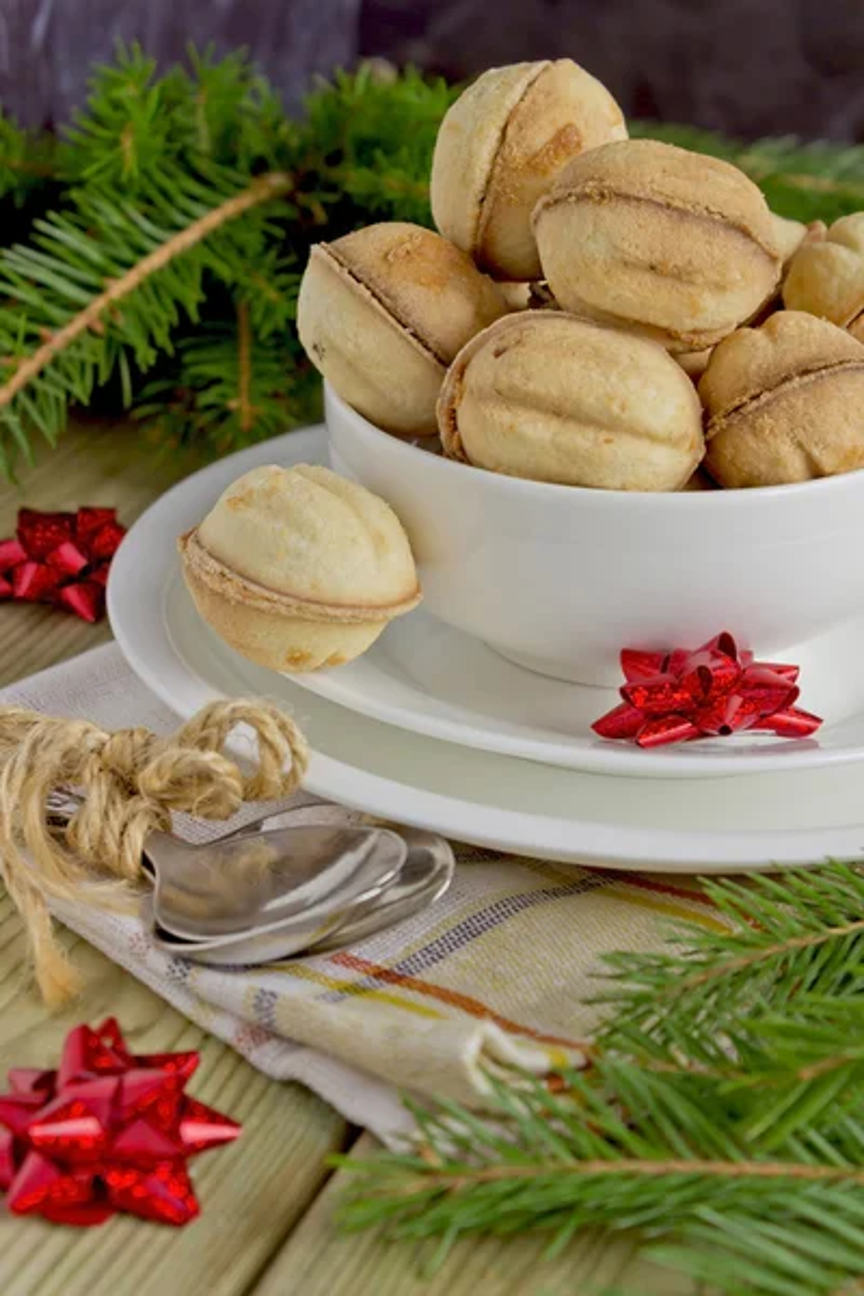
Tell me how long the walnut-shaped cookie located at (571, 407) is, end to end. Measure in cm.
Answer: 4.4 centimeters
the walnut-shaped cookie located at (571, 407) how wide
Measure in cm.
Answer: 2.7 centimeters
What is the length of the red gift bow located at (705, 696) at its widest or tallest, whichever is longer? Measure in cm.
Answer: 3.5 centimeters
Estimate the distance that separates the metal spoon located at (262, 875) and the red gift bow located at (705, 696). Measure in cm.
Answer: 8.3 centimeters
